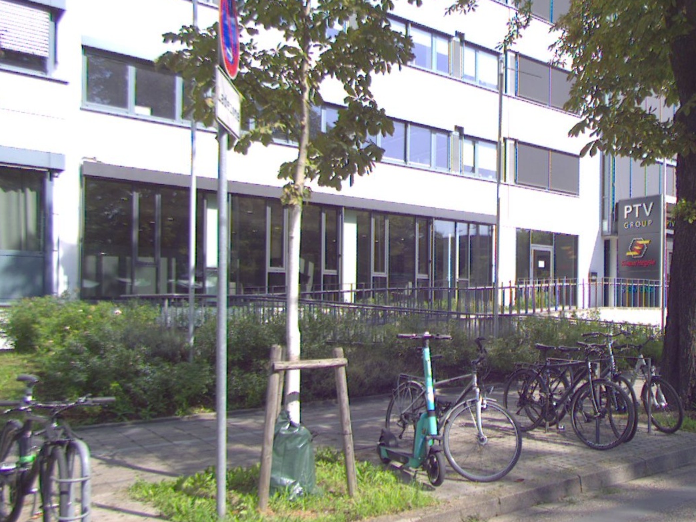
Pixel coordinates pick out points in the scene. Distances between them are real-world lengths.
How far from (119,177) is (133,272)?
2.12 metres

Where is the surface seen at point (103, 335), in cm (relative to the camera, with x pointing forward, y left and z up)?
(937, 320, -97)

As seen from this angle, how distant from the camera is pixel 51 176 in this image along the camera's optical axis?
15836 mm

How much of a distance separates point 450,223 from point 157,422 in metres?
15.0

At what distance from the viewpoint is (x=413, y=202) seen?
2064 centimetres

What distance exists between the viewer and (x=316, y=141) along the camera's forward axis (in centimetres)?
590

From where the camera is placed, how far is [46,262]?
46.2ft

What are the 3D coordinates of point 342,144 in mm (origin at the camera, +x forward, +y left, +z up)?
(6233, 30, 1026)

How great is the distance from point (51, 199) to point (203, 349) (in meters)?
5.92

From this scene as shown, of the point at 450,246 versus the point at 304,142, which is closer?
the point at 304,142

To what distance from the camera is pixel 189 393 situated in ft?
29.8

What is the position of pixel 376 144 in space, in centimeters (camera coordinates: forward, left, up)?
(566, -26, 94)

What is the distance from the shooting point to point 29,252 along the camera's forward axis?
1404cm

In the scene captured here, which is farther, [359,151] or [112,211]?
[112,211]

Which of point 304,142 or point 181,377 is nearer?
point 304,142

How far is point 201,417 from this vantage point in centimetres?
876

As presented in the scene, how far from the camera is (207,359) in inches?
411

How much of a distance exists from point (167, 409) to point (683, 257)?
22.9ft

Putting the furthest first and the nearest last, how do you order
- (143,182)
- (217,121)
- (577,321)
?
1. (143,182)
2. (577,321)
3. (217,121)

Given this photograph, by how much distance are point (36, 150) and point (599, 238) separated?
19853 mm

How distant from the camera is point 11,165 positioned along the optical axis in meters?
14.1

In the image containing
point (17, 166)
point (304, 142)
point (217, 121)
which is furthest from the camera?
point (17, 166)

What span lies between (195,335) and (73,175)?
24.7 ft
